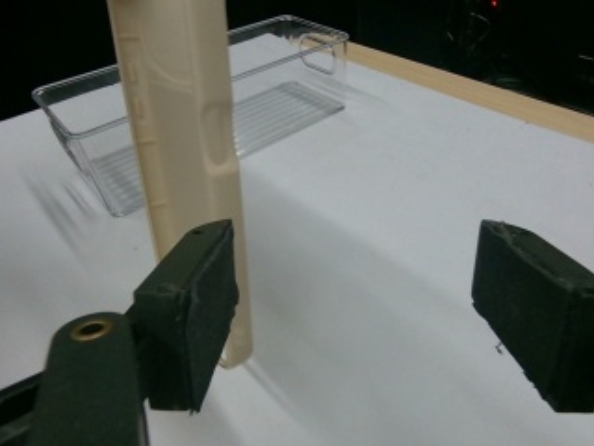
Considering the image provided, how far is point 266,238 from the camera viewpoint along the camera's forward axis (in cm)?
28.6

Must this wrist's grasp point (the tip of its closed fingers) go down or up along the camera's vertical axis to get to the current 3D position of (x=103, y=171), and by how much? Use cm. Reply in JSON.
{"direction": "up", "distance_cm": 4.5}

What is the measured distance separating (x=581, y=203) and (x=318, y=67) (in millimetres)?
254

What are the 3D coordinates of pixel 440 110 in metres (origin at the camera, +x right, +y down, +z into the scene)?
(0.147, -0.115, 0.402)

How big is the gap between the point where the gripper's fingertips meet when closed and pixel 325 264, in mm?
154

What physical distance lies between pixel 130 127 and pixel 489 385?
0.211 meters

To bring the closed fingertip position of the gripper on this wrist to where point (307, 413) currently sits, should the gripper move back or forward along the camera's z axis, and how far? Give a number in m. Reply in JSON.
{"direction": "forward", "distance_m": 0.084}

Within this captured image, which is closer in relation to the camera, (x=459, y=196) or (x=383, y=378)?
(x=383, y=378)

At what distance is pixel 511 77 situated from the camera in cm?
173.9

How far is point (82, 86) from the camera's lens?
12.98 inches

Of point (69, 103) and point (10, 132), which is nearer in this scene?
point (69, 103)

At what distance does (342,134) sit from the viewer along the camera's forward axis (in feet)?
1.248

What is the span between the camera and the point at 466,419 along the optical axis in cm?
18.7

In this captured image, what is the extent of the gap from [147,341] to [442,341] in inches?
7.36

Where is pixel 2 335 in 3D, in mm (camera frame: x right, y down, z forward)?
(-170, 65, 242)

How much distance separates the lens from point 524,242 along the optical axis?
83 millimetres

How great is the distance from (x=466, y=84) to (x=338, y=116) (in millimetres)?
195

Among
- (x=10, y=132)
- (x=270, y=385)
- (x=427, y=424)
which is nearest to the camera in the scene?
(x=427, y=424)

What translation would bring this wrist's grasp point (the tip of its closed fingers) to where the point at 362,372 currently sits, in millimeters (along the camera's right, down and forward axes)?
(19, 70, 96)

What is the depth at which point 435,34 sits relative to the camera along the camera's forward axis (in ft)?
5.072

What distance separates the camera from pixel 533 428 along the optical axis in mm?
180

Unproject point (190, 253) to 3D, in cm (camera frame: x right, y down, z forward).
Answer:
(-2.2, 0.6, 8.4)

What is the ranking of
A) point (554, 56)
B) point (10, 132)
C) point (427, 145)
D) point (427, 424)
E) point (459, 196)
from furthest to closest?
point (554, 56)
point (10, 132)
point (427, 145)
point (459, 196)
point (427, 424)

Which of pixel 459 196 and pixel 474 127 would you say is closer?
pixel 459 196

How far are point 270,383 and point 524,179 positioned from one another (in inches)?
9.92

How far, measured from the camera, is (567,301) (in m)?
0.065

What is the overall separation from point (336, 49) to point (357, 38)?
1.346 meters
